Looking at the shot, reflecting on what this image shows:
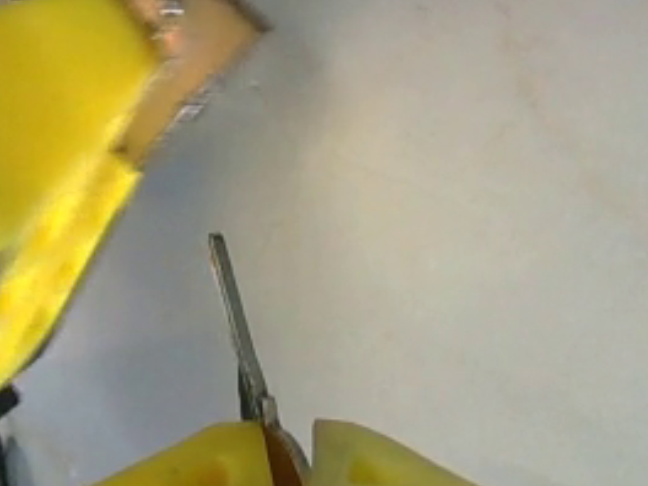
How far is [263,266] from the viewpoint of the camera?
0.571 ft

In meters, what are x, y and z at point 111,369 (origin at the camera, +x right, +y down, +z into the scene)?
(-0.054, 0.032, 0.248)

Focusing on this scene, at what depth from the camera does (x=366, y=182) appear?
0.145m

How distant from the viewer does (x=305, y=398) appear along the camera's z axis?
0.556 feet

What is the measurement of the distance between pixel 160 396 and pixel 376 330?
90 millimetres

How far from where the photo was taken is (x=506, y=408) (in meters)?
0.128

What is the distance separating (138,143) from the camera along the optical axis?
14.0 centimetres

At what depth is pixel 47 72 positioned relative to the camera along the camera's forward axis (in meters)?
0.128

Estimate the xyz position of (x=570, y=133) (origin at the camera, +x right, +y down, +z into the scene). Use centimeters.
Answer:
(2.8, -1.3, 11.1)

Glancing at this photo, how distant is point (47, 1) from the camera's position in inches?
5.11

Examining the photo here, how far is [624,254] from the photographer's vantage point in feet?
0.352

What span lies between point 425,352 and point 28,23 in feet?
0.235

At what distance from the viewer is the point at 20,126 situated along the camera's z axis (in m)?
0.124

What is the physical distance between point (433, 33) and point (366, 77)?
16 millimetres

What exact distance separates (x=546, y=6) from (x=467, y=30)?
0.54 inches

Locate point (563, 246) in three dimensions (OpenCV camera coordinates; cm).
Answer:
(2.8, 0.0, 11.5)

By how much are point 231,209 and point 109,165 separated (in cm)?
4.3

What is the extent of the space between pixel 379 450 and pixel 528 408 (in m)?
0.042
